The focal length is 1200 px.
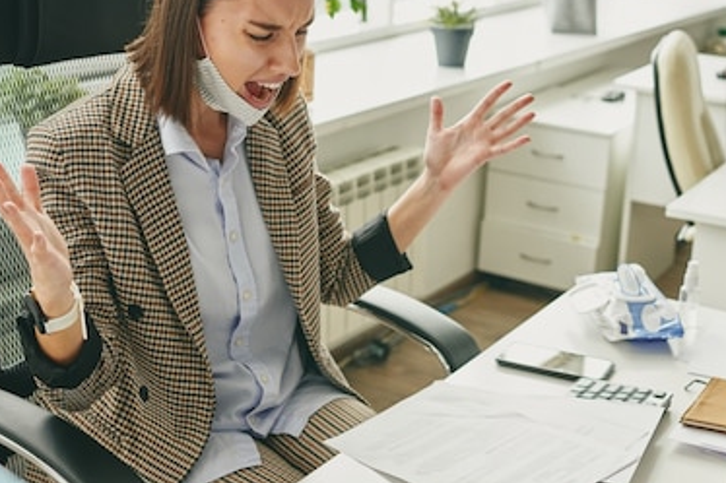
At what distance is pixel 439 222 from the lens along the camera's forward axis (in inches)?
146

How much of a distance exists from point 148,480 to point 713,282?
1.52m

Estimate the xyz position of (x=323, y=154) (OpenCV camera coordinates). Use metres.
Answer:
(-0.11, -0.24, 3.29)

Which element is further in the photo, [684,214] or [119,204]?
[684,214]

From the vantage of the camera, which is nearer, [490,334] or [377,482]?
[377,482]

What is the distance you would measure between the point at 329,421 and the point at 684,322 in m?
0.59

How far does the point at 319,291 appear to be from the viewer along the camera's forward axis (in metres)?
1.87

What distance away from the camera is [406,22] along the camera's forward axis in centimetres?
427

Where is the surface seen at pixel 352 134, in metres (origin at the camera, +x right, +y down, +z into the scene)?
(-0.03, -0.30, 3.39)

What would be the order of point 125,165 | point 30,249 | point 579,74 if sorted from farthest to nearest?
point 579,74 > point 125,165 > point 30,249

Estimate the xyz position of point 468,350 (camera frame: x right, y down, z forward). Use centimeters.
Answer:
(16, 16, 179)

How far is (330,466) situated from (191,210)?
46cm

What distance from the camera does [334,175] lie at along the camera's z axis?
3204mm

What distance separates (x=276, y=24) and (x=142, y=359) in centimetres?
50

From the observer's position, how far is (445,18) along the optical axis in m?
3.70

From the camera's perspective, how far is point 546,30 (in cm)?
450

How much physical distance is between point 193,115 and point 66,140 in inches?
7.4

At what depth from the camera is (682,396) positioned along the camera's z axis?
1.68 meters

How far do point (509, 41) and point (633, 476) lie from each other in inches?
117

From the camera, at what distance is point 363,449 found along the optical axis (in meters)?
1.47

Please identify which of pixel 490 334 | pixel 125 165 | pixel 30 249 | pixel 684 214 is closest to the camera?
pixel 30 249

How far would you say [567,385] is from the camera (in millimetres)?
1684

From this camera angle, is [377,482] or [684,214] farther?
[684,214]
